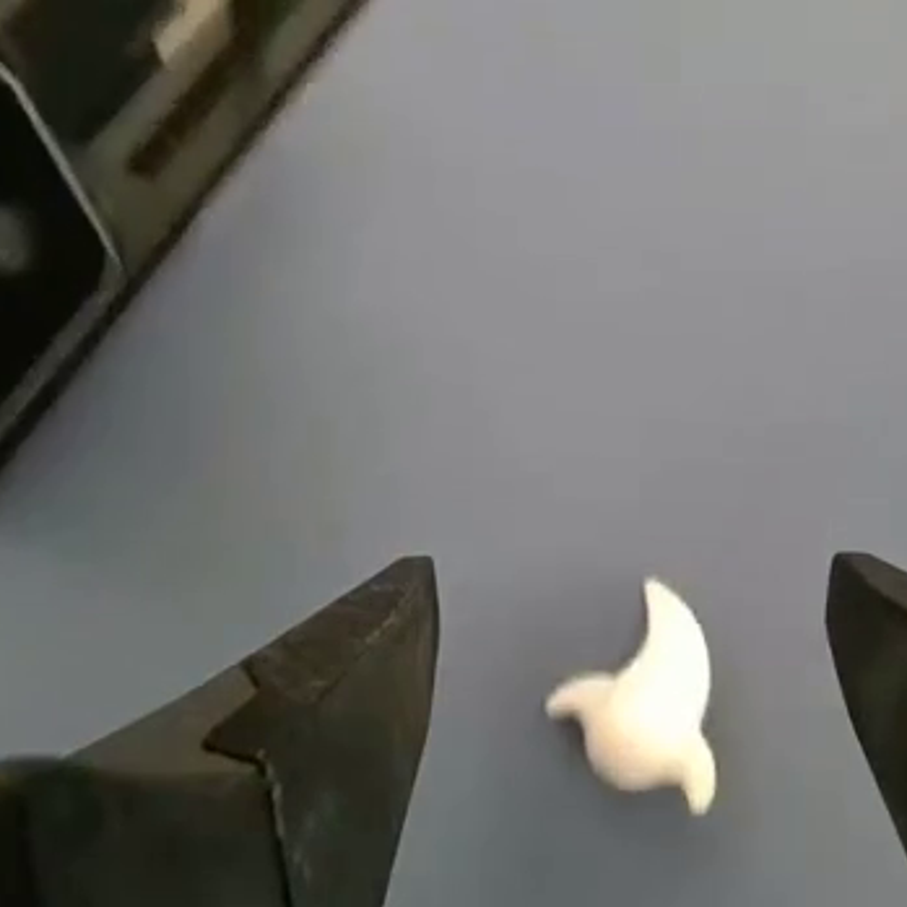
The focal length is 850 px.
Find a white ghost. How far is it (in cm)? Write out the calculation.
Location: (640, 705)
Edges: (606, 779), (709, 658)
Span in pixels = √((709 − 606)² + (779 − 658)²) = 159 px
Physical span ≈ 2.4 cm
Depth = focal length × physical span ÷ span in pixels = 850 × 2.4 ÷ 159 = 12.8 cm
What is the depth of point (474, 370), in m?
0.144
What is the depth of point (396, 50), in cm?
16.4
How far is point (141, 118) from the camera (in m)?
0.144
